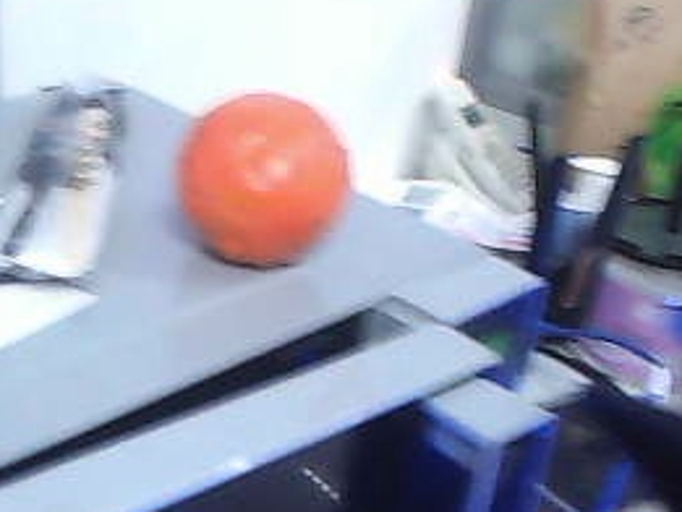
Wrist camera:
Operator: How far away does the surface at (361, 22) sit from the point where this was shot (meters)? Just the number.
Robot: 1.108
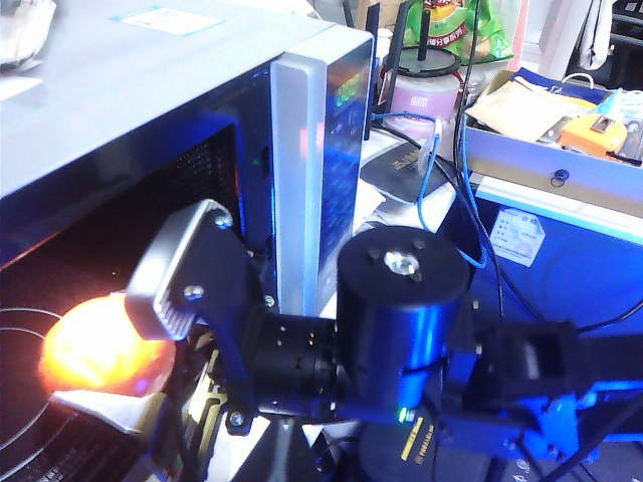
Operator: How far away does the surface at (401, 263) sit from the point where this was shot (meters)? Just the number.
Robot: 0.208
